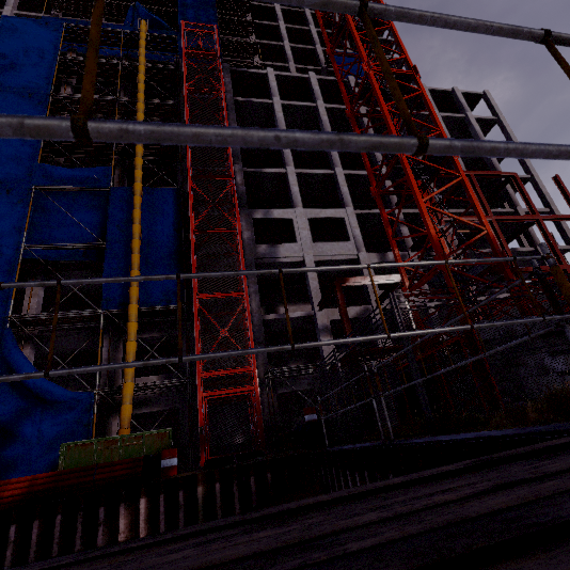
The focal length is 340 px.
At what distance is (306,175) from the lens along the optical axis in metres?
27.5

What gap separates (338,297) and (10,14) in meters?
43.7

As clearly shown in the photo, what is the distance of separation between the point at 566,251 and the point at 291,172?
2483 cm

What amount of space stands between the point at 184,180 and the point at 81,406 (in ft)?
51.2

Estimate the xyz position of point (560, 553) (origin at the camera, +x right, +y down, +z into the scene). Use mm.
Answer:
(493, 479, 577)

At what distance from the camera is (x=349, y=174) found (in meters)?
28.0

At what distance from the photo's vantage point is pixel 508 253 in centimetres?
2116

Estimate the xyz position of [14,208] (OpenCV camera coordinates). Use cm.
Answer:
(-1469, -415, 1947)

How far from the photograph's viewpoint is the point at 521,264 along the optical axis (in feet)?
98.0

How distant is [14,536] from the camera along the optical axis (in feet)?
28.7

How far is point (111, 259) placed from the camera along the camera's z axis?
19030 millimetres

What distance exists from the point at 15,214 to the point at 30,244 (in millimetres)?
2180

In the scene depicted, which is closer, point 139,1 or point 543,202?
point 543,202

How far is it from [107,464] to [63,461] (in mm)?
3476

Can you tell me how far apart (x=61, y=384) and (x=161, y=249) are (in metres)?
10.5

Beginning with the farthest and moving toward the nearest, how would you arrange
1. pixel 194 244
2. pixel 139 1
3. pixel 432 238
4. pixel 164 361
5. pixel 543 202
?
pixel 139 1 → pixel 543 202 → pixel 194 244 → pixel 432 238 → pixel 164 361

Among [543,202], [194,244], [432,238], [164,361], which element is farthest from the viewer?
[543,202]

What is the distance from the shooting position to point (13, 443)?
1465cm

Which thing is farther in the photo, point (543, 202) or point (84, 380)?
point (543, 202)

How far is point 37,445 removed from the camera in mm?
14658

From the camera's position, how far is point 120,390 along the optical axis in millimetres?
16708

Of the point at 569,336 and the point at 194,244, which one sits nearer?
the point at 569,336

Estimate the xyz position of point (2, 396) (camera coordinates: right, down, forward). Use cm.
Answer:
(-1214, 484, 1532)
